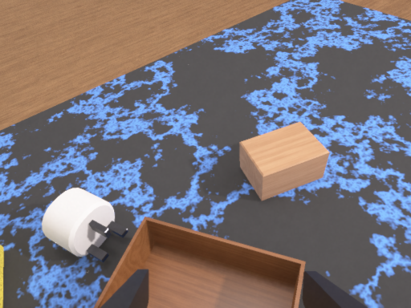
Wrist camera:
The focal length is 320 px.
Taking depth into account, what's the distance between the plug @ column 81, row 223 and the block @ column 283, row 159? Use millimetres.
154 millimetres
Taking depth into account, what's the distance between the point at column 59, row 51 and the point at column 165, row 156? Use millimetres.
2107 millimetres
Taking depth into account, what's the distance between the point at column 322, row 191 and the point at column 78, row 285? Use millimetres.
200 millimetres
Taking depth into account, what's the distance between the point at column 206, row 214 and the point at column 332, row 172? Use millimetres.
114 millimetres
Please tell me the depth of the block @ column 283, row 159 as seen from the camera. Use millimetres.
245 millimetres
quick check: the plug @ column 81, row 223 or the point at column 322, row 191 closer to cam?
the plug @ column 81, row 223
